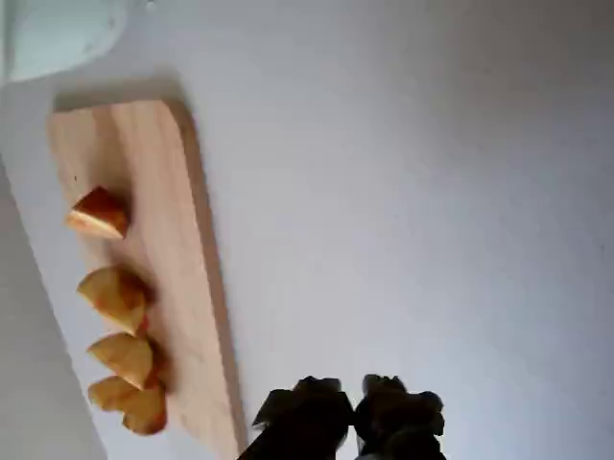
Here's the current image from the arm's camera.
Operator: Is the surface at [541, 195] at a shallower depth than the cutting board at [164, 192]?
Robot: Yes.
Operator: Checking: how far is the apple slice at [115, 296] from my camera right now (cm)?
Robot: About 23.2 cm.
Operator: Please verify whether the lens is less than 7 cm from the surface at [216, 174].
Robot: No.
